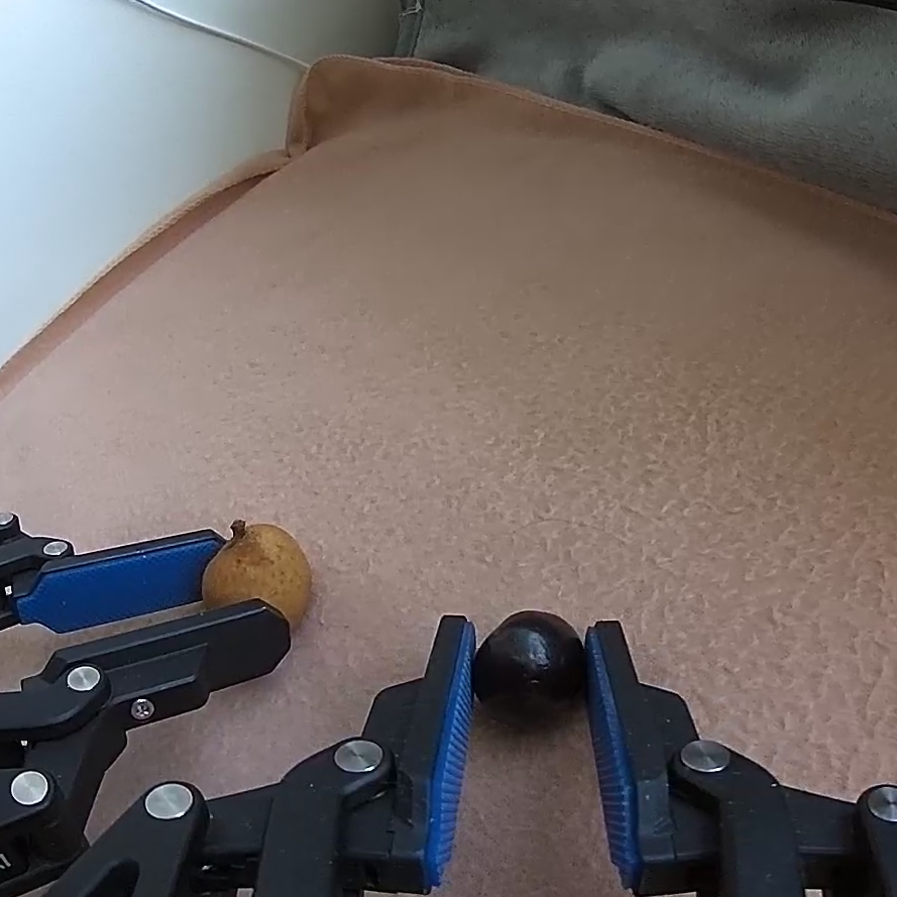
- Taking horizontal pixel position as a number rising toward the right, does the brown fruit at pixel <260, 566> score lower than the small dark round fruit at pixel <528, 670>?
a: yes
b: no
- a
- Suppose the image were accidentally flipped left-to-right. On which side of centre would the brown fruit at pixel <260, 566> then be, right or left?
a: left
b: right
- b
